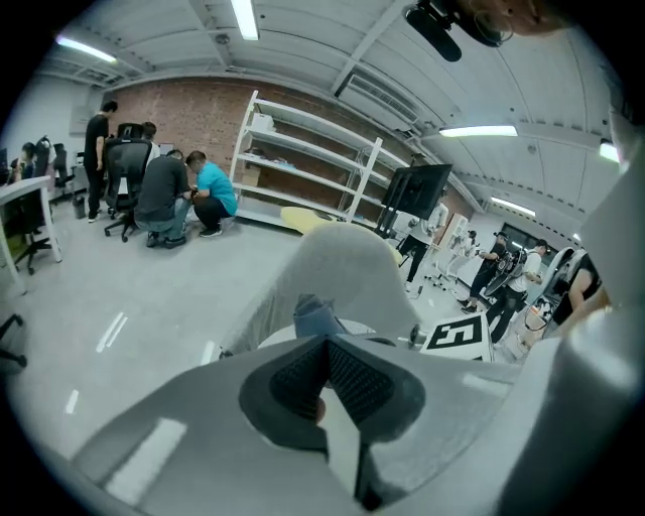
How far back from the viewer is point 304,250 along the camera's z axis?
328mm

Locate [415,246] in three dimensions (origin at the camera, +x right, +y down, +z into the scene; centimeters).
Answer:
(153.6, -25.0, 230.7)

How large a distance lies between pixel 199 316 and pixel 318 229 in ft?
3.339

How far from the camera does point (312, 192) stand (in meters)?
2.739

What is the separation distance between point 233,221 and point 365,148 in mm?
2574

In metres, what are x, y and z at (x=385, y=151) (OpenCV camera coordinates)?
(1.008, -1.785, 2.063)

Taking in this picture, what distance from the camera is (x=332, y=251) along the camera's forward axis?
36.7cm

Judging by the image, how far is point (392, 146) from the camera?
2.566 m

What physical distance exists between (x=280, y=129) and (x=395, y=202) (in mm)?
2267

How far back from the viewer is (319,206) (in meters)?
2.414

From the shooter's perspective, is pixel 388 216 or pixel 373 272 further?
pixel 388 216

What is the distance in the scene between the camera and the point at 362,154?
99.35 inches

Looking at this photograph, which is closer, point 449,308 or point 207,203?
point 207,203

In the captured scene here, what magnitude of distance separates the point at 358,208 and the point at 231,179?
2.363m

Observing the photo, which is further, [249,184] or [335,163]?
[335,163]

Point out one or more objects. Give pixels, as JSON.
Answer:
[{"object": "cloth", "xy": [316, 316]}]

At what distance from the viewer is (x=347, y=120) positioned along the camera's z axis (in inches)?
86.91

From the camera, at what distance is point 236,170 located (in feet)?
7.234
